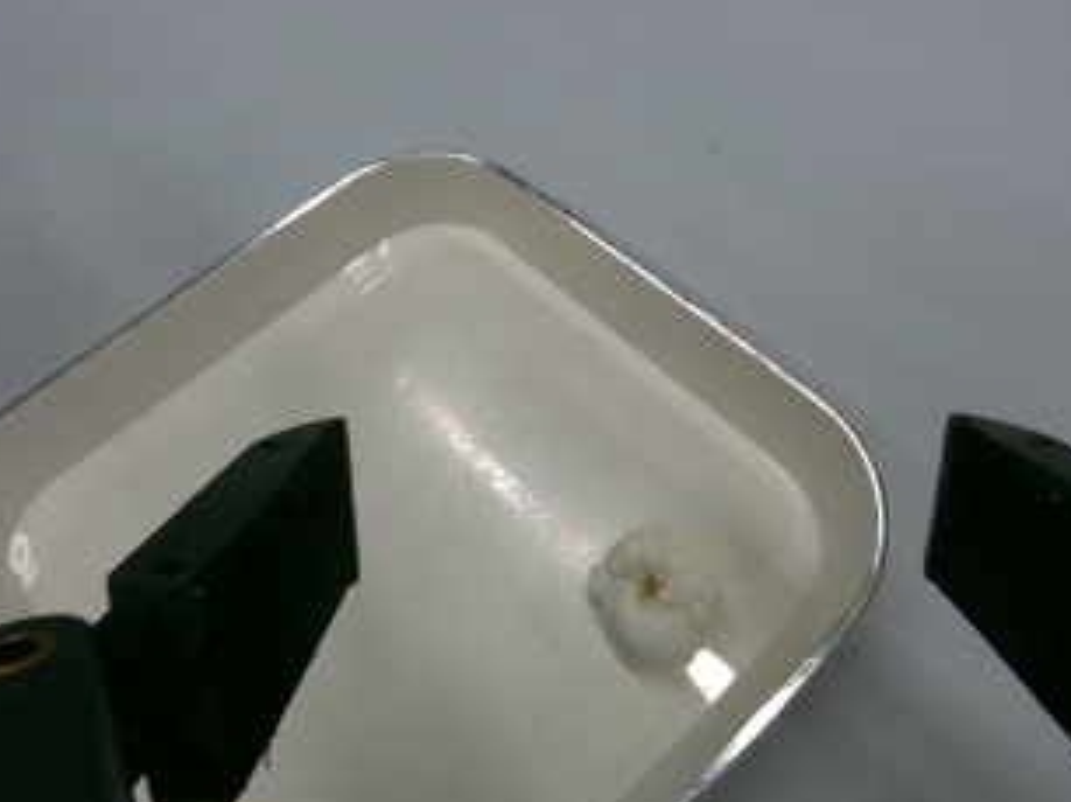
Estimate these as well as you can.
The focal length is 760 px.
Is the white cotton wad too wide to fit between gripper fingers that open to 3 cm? nope
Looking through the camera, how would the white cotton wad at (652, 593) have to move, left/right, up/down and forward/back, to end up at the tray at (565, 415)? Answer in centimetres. 1.5 cm to the left; 3.0 cm up; 3.3 cm forward
